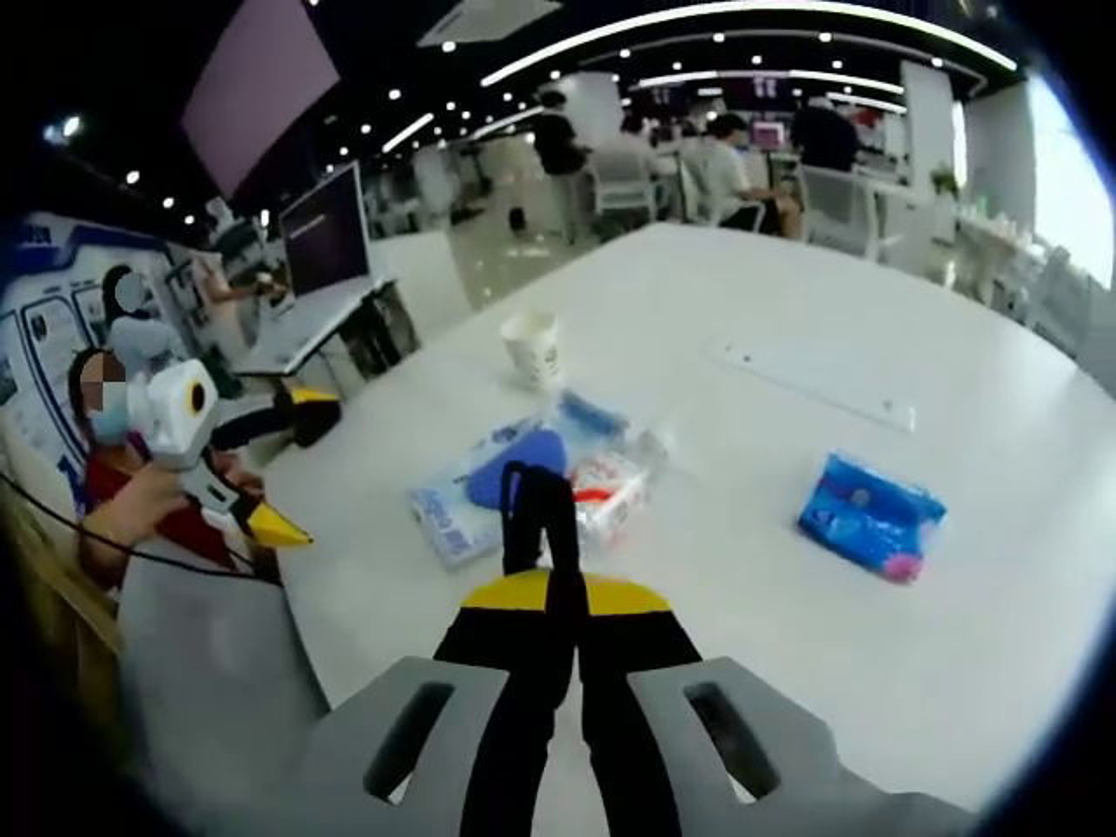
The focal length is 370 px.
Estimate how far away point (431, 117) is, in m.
3.793
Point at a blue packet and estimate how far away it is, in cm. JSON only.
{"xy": [869, 530], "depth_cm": 20.7}
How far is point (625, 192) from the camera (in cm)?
250.2
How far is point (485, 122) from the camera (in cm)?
409.9
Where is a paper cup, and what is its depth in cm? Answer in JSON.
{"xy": [529, 347], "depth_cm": 42.2}
